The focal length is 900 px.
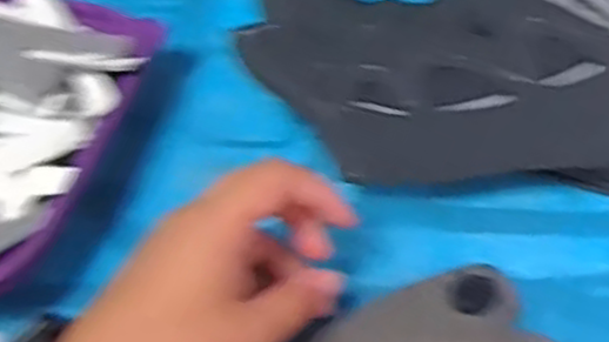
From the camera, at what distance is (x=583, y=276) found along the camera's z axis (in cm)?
41.7

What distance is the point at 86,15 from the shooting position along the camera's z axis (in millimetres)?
499

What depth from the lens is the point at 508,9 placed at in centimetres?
44.2

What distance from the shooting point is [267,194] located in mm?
358

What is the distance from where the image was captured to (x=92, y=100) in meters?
0.462

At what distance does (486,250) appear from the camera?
429 mm

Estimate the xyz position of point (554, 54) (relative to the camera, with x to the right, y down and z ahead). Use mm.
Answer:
(124, -58, 436)

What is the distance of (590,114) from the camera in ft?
1.417

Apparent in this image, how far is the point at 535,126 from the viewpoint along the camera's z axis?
43.4 centimetres

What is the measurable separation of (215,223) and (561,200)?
180 mm

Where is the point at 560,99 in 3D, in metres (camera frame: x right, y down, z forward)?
(0.126, -0.035, 0.434)

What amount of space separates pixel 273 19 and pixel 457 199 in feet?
0.429

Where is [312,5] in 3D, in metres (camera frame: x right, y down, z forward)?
(0.004, -0.086, 0.460)

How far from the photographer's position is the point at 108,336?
34.1 centimetres

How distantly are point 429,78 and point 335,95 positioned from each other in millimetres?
47
